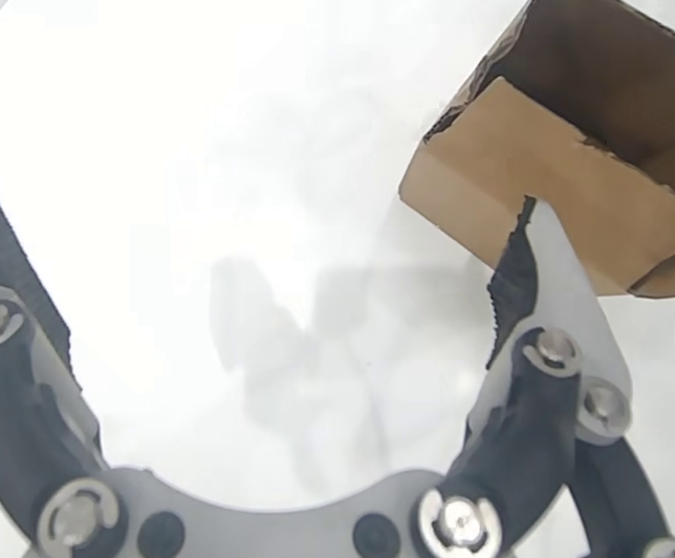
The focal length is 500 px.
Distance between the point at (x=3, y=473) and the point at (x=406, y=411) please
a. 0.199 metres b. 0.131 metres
a. 0.199 metres
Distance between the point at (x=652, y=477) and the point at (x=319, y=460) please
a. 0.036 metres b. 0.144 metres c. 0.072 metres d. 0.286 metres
b. 0.144 metres
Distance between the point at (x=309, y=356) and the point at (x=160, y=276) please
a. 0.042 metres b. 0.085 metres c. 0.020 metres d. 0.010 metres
b. 0.085 metres
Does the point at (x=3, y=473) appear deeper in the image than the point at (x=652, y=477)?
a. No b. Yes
a. No
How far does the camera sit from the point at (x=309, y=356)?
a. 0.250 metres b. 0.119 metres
a. 0.250 metres
